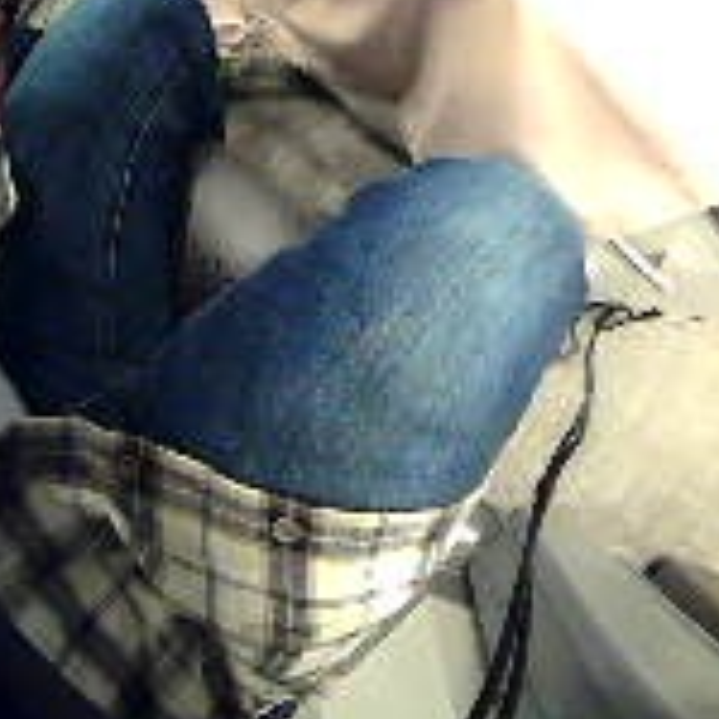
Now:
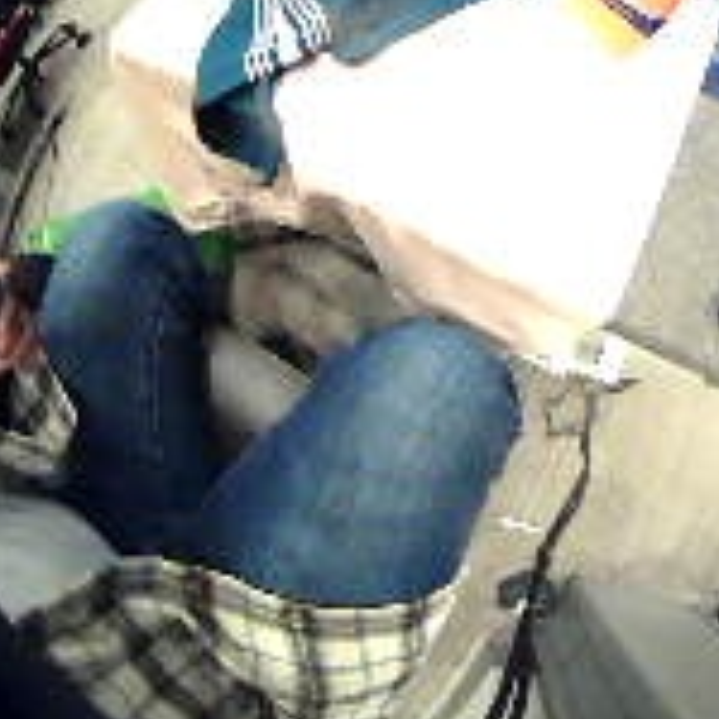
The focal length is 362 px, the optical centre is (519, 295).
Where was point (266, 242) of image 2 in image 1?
[267, 95]
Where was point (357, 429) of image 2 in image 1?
[414, 262]
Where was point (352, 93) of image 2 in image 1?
out of view
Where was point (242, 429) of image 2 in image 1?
[218, 270]
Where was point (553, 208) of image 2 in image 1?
[699, 70]
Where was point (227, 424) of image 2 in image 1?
[200, 262]
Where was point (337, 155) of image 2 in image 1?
out of view
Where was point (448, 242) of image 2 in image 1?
[596, 56]
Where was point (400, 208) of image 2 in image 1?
[550, 3]
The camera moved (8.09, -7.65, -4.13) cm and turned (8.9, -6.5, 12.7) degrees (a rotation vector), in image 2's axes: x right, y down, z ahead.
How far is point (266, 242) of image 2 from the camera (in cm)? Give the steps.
Same point in image 1: (267, 95)
Lens distortion: too large to triangulate
Depth ≈ 78.3 cm
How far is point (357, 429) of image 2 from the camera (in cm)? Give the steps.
Same point in image 1: (414, 262)
Lens distortion: too large to triangulate
Depth ≈ 22.9 cm
